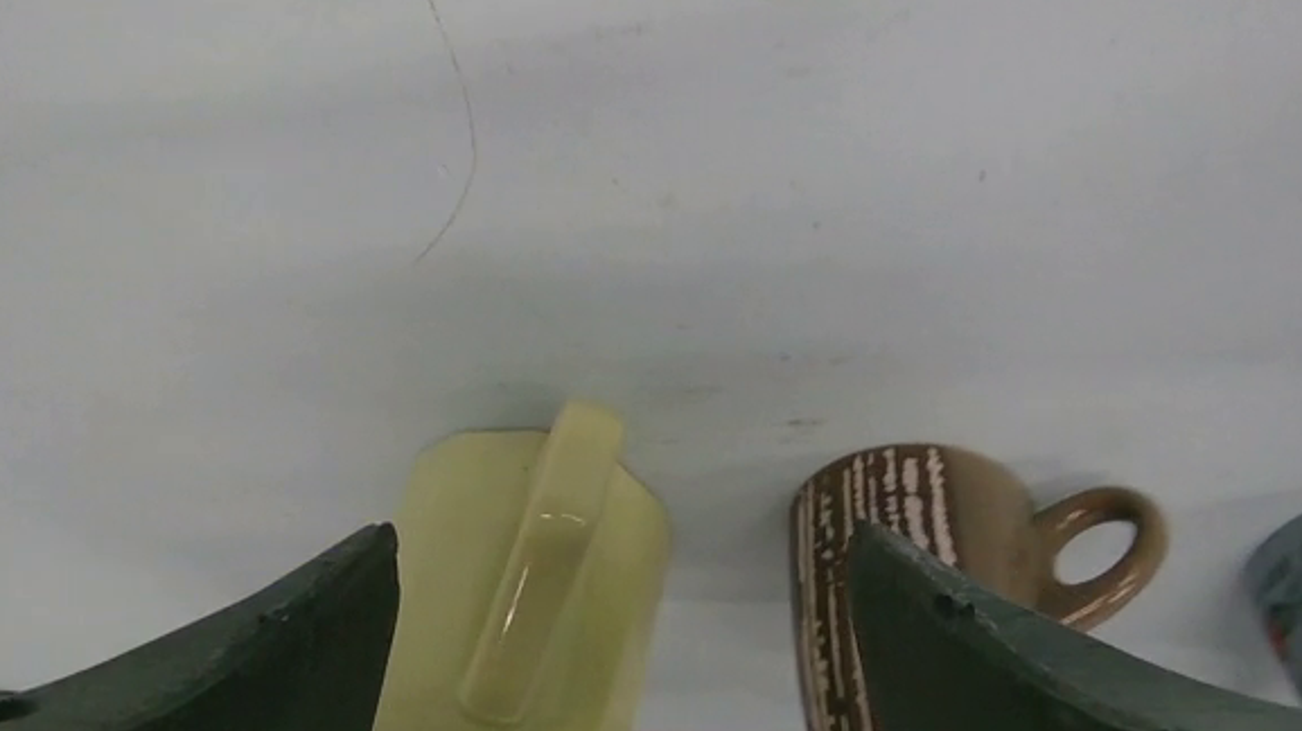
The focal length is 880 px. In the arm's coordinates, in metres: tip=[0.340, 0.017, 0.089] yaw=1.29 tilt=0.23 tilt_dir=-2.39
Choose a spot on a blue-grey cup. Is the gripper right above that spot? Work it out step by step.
Blue-grey cup: at (1296, 571)
Spot straight below the gripper: (692, 278)
Error right in the image ≈ 0.158 m
Error up in the image ≈ -0.063 m
Image right, in the arm's axes = (cos(yaw), sin(yaw)) = (cos(1.29), sin(1.29)) = (0.277, 0.961)
Image up, in the arm's axes = (-sin(yaw), cos(yaw)) = (-0.961, 0.277)
Move = error right · image right + error up · image up = 0.158 · (0.277, 0.961) + (-0.063) · (-0.961, 0.277) = (0.104, 0.134) m
Target = tip + move = (0.340, 0.017) + (0.104, 0.134) = (0.444, 0.151) m
Length of the move = √(0.104² + 0.134²) = 0.170 m
Lined up (within 0.02 m)? 0.170 ≥ 0.02, so no
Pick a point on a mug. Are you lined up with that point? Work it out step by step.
Mug: at (951, 499)
Spot straight below the gripper: (692, 278)
Error right in the image ≈ 0.068 m
Error up in the image ≈ -0.045 m
Image right, in the arm's axes = (cos(yaw), sin(yaw)) = (cos(1.29), sin(1.29)) = (0.277, 0.961)
Image up, in the arm's axes = (-sin(yaw), cos(yaw)) = (-0.961, 0.277)
Move = error right · image right + error up · image up = 0.068 · (0.277, 0.961) + (-0.045) · (-0.961, 0.277) = (0.062, 0.053) m
Target = tip + move = (0.340, 0.017) + (0.062, 0.053) = (0.402, 0.070) m
Length of the move = √(0.062² + 0.053²) = 0.082 m
Lined up (within 0.02 m)? 0.082 ≥ 0.02, so no
